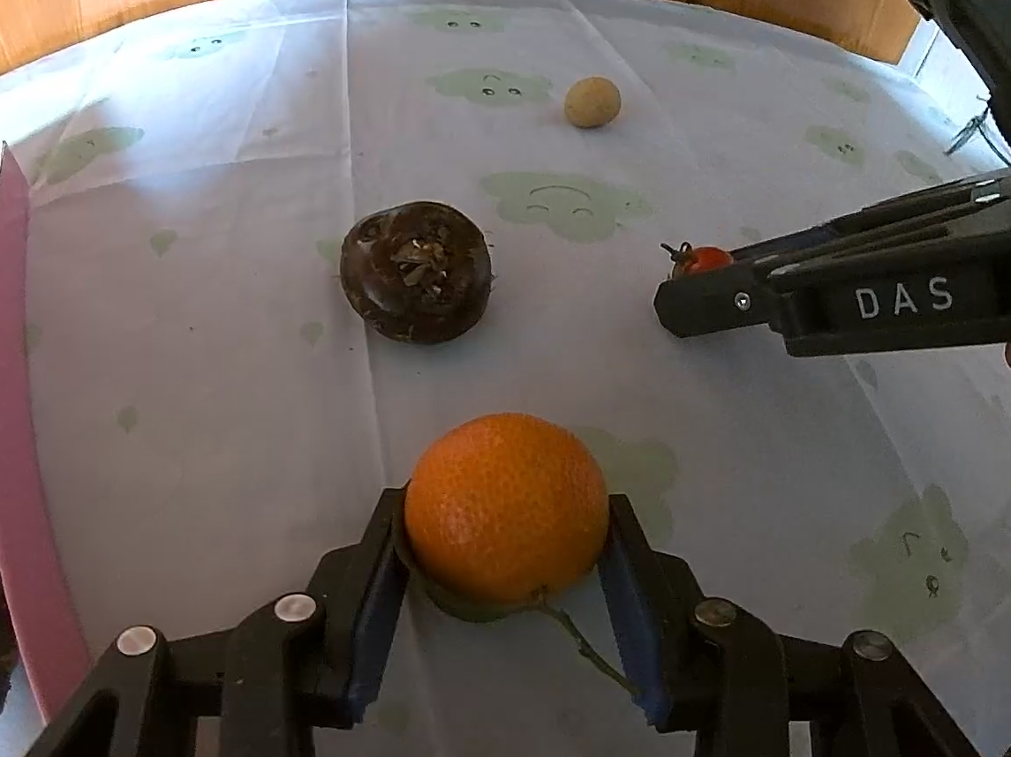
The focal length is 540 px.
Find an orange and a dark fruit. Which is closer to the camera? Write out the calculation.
Orange: pixel (508, 498), depth ≈ 9.3 cm
Dark fruit: pixel (415, 264), depth ≈ 14.2 cm
Comparison: 9.3 < 14.2
Closer to the camera: orange
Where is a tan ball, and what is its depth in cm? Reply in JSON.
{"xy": [592, 104], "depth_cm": 22.9}
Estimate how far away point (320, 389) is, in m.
0.139
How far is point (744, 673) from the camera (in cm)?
5.9
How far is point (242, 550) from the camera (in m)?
0.111
